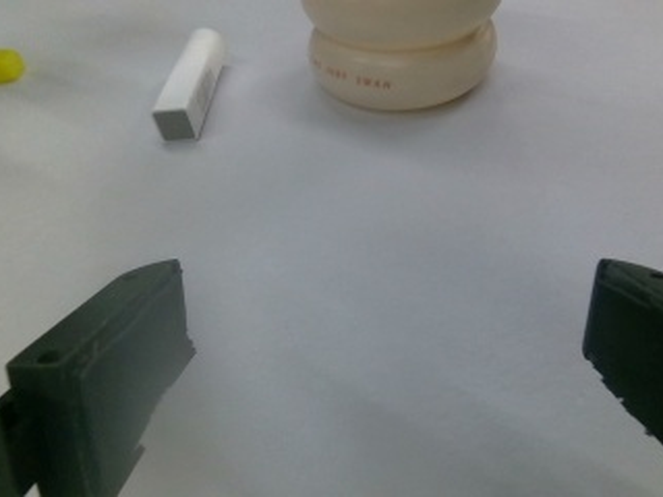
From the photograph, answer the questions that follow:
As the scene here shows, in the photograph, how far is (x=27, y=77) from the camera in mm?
311

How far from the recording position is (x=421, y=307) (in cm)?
15.3

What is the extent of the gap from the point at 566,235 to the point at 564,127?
7.4cm

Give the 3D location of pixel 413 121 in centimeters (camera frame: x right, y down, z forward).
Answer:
(4.2, -6.5, 22.9)

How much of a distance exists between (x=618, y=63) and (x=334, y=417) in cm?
25.4

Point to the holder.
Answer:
(402, 52)

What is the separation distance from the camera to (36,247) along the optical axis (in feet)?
0.635

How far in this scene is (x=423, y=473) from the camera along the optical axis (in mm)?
117

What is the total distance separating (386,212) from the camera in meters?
0.186

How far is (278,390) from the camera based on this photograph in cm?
13.8

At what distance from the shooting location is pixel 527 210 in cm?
17.8

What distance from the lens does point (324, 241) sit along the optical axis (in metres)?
0.179

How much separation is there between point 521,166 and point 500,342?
0.303 ft

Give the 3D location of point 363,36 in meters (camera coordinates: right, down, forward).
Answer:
(0.015, -0.097, 0.205)

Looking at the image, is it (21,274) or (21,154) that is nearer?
(21,274)

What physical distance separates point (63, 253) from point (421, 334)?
14.9cm

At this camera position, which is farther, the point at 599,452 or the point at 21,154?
the point at 21,154
